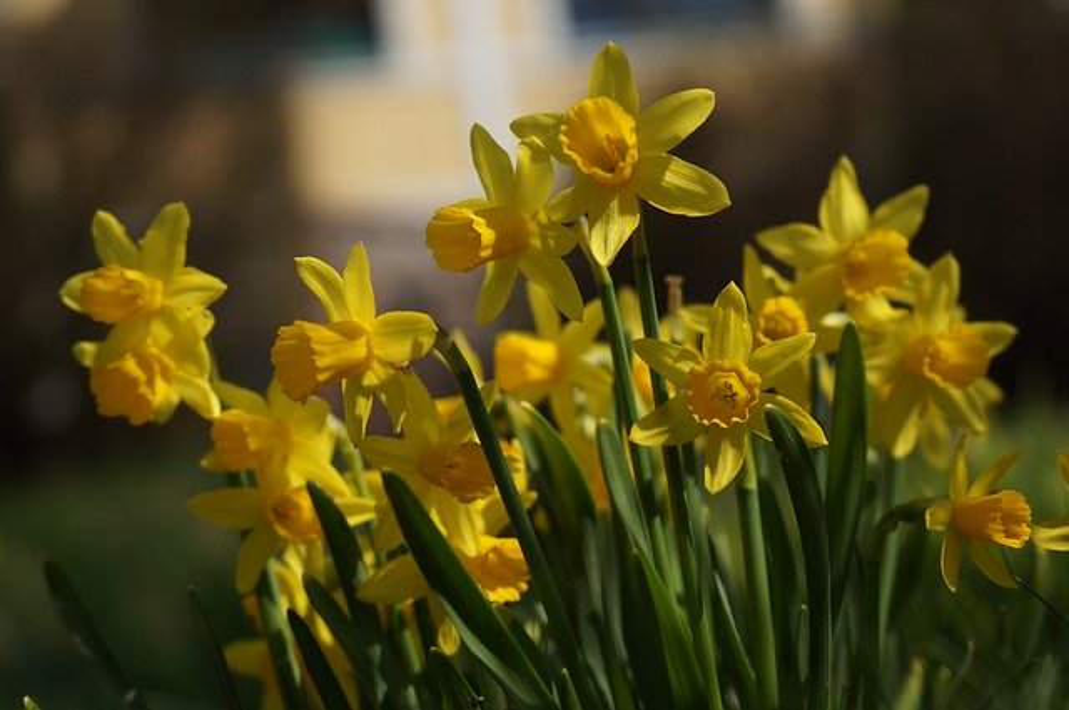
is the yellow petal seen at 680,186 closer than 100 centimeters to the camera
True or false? true
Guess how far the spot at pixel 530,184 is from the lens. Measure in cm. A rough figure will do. I'd estimate 68 centimeters.
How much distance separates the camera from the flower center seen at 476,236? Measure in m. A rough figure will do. Depth: 0.66 meters.
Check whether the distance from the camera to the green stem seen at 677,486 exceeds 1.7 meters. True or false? false
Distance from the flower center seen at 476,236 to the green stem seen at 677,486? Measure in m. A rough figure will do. Straight line: 0.08 meters.
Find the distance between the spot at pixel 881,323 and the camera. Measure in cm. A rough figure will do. 75 centimeters from the camera.
